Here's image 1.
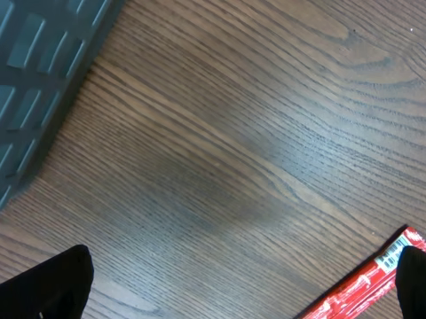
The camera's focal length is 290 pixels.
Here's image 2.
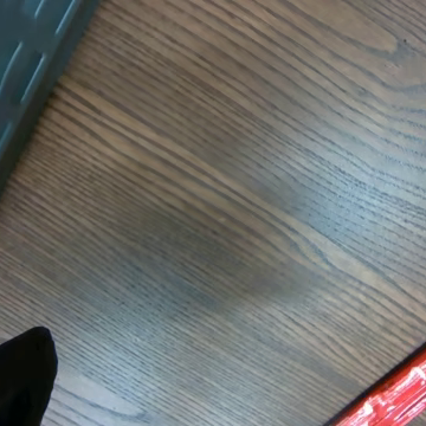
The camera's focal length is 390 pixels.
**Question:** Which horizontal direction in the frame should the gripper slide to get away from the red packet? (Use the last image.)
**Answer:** left

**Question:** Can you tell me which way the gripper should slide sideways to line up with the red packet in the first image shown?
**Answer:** right

